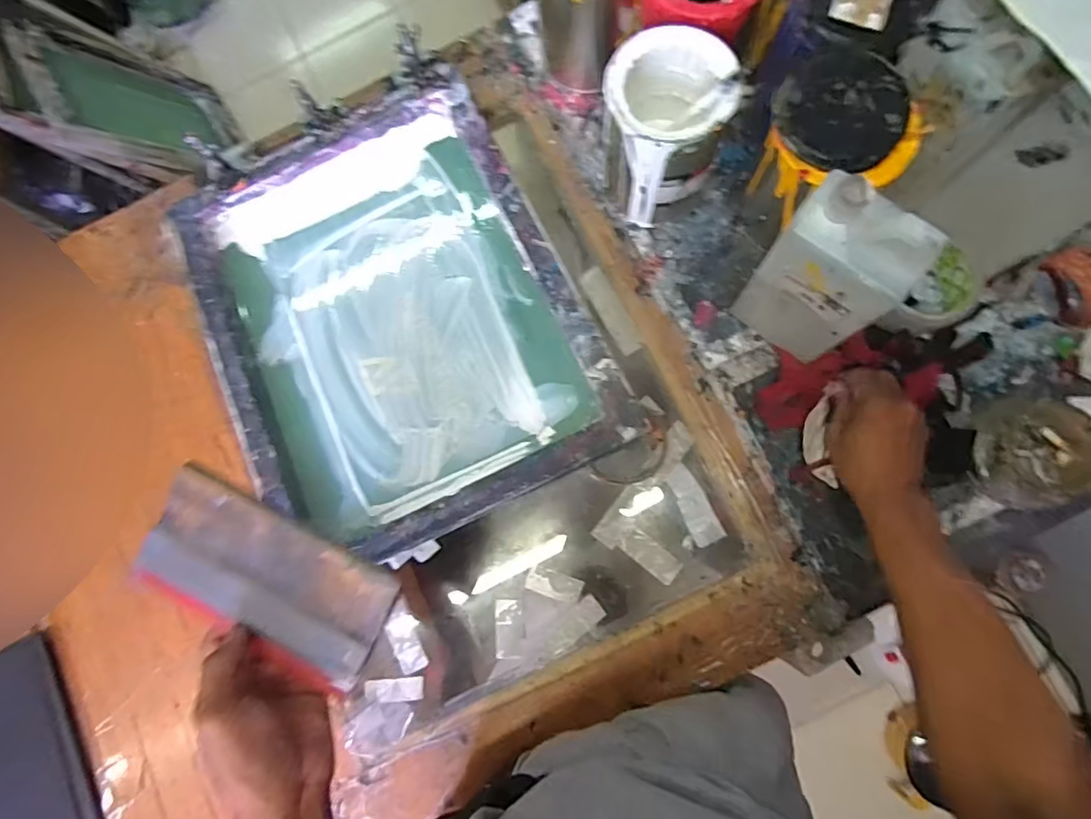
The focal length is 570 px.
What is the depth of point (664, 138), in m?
0.496
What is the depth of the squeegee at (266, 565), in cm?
39.5
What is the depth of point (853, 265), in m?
0.449
